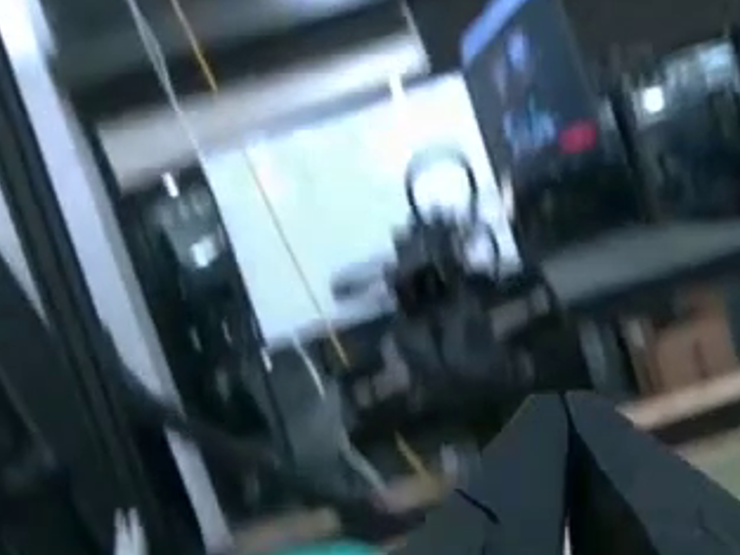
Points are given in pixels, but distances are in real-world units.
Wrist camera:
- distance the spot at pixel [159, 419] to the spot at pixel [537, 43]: 0.9 metres
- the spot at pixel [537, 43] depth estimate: 1.4 metres
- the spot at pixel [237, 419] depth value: 3.6 metres
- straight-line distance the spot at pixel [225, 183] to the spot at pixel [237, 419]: 1.1 metres
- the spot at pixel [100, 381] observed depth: 0.8 metres
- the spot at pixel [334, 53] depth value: 3.4 metres
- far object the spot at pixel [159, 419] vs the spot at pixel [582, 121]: the spot at pixel [582, 121]
